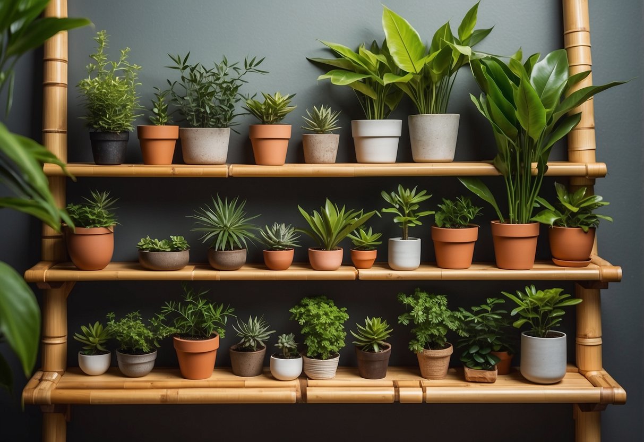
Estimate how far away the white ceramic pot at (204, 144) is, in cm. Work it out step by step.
Opposite edges: (180, 144), (229, 144)
Physical size ≈ 17.4 cm
Size in pixels = 229 - 180 = 49 px
Focal length ≈ 580 px
Depth = focal length · physical size / size in pixels = 580 · 17.4 / 49 = 206.0 cm
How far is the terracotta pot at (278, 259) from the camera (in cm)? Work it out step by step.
Opposite edges: (263, 258), (293, 258)
Physical size ≈ 10.9 cm
Size in pixels = 293 - 263 = 30 px
Depth = focal length · physical size / size in pixels = 580 · 10.9 / 30 = 210.7 cm
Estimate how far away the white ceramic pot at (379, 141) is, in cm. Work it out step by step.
Opposite edges: (351, 134), (401, 134)
Physical size ≈ 18.4 cm
Size in pixels = 401 - 351 = 50 px
Depth = focal length · physical size / size in pixels = 580 · 18.4 / 50 = 213.4 cm
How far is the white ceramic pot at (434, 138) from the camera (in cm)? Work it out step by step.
Opposite edges: (409, 132), (458, 132)
Physical size ≈ 18.2 cm
Size in pixels = 458 - 409 = 49 px
Depth = focal length · physical size / size in pixels = 580 · 18.2 / 49 = 215.4 cm
